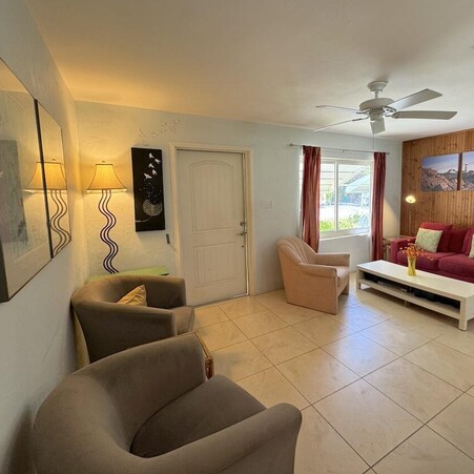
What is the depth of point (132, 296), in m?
2.084
